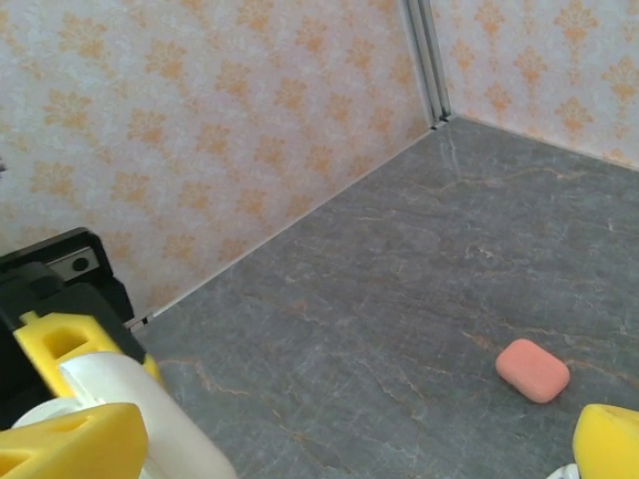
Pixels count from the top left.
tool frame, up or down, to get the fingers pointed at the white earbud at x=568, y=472 Down.
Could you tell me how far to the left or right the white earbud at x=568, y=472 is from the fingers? 15.9 centimeters right.
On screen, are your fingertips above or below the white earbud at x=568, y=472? Above.
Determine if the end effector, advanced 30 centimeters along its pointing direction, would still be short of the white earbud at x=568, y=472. No.
